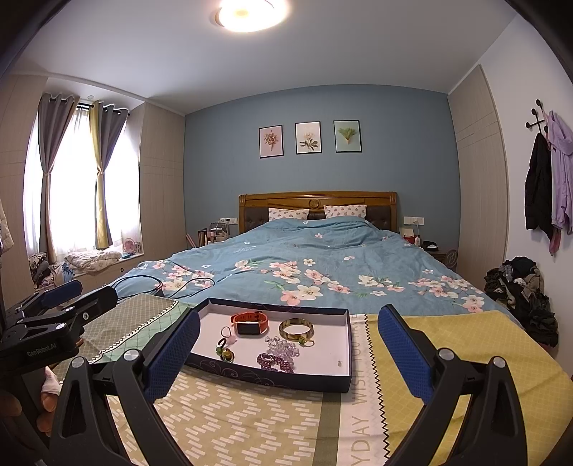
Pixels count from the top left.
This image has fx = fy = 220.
Could you tell me whether the orange smartwatch at (x=247, y=327) would fit into a gap 10 cm wide?
(A) Yes (B) No
(A) Yes
What's the z-distance of the box at (x=323, y=366) from the camera?
(A) 28.5 cm (B) 47.1 cm
(A) 28.5 cm
what depth is the orange smartwatch at (x=247, y=327) at
(A) 36.8 cm (B) 21.8 cm
(A) 36.8 cm
